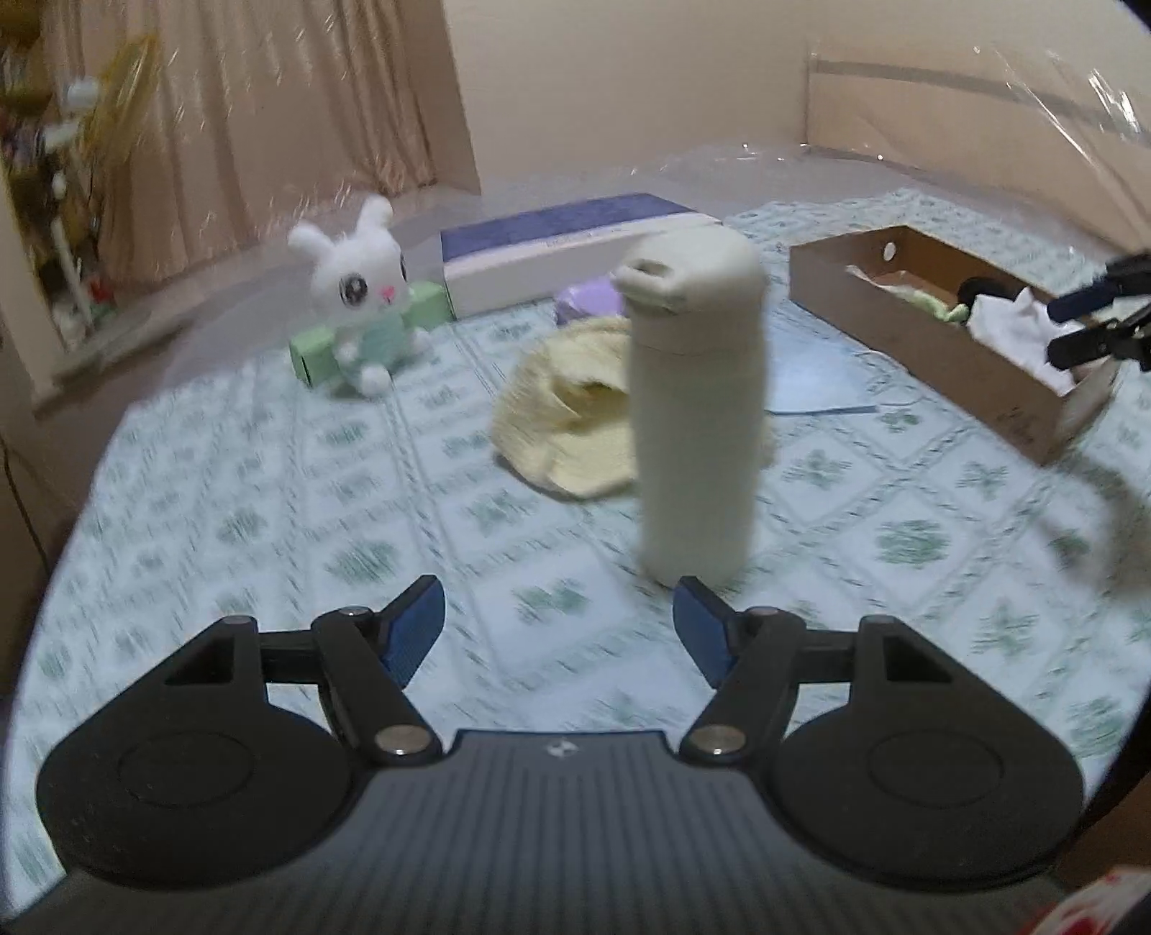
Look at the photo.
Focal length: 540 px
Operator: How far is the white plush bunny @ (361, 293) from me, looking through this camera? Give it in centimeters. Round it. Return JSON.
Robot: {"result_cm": 46}
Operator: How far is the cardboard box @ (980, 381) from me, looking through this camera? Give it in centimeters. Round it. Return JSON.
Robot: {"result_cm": 33}
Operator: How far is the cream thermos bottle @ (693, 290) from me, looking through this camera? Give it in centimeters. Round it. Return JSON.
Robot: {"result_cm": 19}
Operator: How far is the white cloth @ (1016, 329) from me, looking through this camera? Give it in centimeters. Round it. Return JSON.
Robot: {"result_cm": 33}
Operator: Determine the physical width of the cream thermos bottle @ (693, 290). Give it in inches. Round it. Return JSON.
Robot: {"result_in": 2}
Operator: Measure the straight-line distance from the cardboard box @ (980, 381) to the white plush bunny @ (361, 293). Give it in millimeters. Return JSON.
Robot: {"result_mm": 536}
